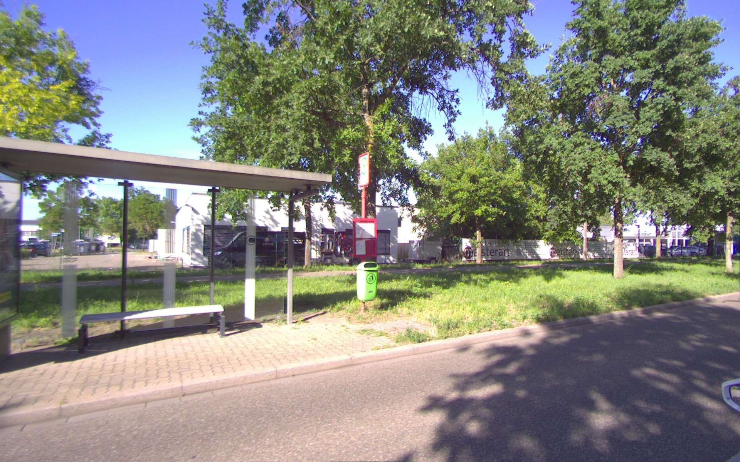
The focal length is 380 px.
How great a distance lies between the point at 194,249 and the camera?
2395 centimetres

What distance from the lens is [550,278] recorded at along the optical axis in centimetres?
1302

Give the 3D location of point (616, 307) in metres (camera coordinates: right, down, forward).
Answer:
(5.52, 1.61, 8.60)

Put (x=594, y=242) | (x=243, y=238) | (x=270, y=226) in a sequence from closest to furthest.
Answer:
1. (x=243, y=238)
2. (x=270, y=226)
3. (x=594, y=242)

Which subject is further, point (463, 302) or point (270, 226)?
point (270, 226)

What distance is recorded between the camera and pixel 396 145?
25.8ft

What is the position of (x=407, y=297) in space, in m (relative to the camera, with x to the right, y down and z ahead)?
(0.82, 1.45, 8.91)

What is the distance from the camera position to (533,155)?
12.9 metres

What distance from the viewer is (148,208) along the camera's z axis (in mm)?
53292

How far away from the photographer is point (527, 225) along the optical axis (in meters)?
30.3

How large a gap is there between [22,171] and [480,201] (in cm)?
2263

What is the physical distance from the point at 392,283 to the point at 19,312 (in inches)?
352

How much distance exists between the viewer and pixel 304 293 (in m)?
9.42

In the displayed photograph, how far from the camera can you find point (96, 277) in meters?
12.7

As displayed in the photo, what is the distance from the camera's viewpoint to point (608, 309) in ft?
27.4

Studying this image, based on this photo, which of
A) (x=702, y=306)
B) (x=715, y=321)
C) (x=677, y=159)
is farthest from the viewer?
(x=677, y=159)

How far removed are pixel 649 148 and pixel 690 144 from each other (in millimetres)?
1490

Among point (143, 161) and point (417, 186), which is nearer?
point (143, 161)

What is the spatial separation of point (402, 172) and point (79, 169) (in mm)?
7566

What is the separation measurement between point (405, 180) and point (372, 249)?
4.55m

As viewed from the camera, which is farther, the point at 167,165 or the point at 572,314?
the point at 572,314

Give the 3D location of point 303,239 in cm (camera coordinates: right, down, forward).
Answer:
(-361, 29, 1965)

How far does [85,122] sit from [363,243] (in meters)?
13.2
